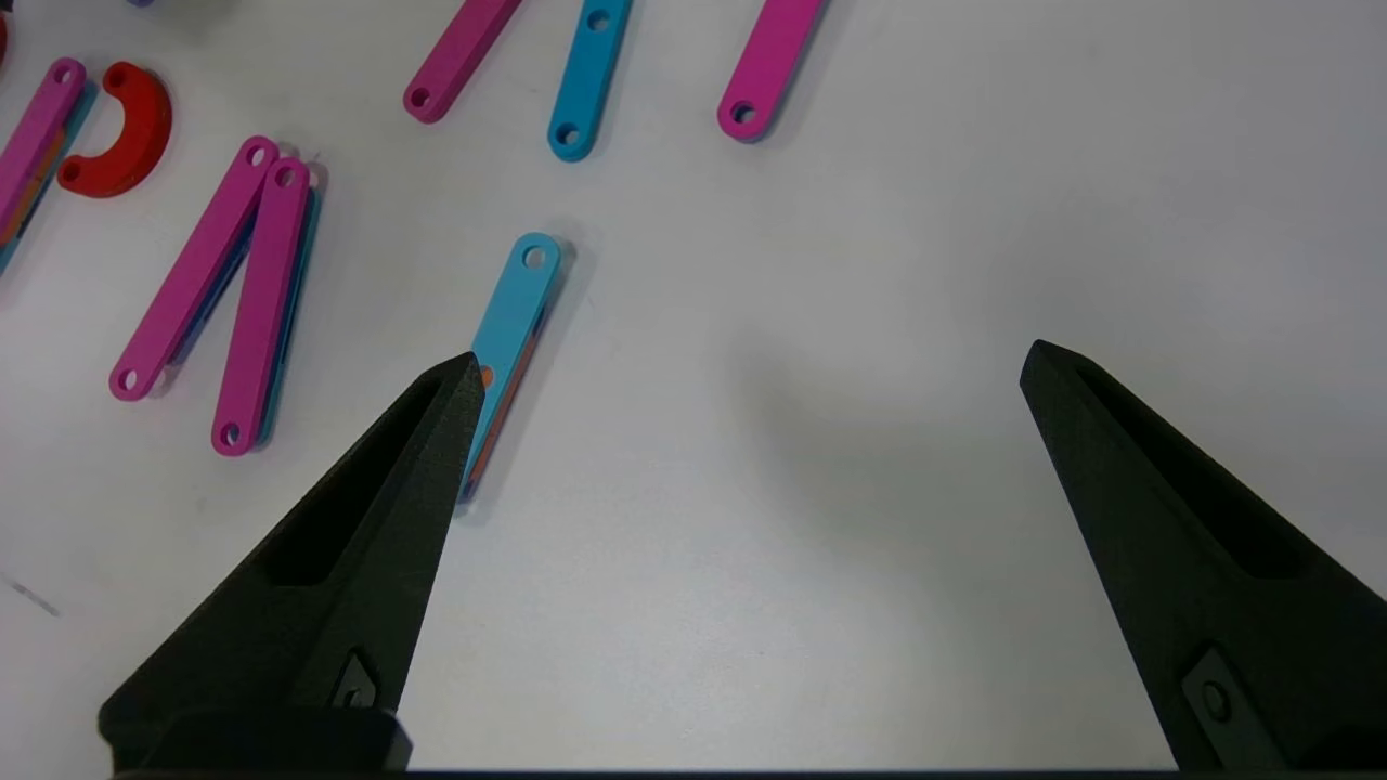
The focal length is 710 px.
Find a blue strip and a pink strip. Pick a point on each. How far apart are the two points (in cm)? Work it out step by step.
Blue strip: at (580, 104), depth ≈ 28.1 cm
Pink strip: at (739, 109), depth ≈ 26.7 cm
Offset in the image plane ≈ 6.3 cm
Depth offset = 28.1 - 26.7 = 1.4 cm
Total distance = √(offset in the image plane² + depth offset²) = √(6.3² + 1.4²) = 6.5 cm
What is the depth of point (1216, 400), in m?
0.226
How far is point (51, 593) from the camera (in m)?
0.307
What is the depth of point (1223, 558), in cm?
7.7
